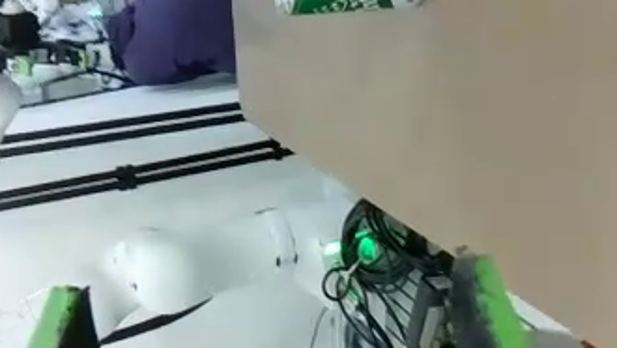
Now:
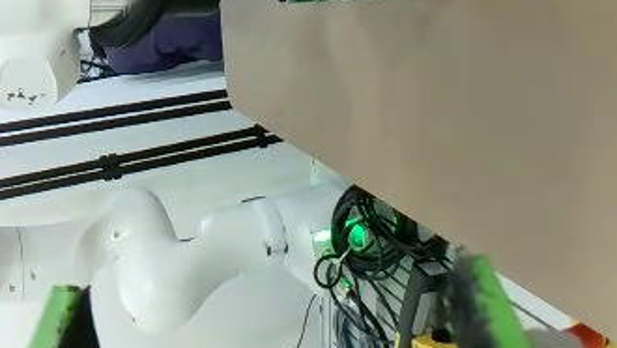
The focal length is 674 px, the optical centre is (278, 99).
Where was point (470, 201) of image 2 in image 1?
[472, 213]
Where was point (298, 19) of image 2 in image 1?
[304, 31]
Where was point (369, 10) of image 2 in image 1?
[372, 22]
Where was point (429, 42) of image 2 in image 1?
[432, 53]
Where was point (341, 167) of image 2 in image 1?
[350, 179]
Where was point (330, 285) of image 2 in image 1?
[339, 297]
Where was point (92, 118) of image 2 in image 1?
[109, 129]
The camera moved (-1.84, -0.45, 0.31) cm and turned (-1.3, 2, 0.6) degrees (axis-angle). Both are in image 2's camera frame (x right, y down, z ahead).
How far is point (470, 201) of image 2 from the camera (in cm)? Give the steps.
Same point in image 1: (472, 213)
Lens distortion: too large to triangulate
Depth by eye ~ 58.5 cm
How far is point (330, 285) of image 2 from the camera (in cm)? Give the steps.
Same point in image 1: (339, 297)
Lens distortion: too large to triangulate
Depth by eye ~ 99.9 cm
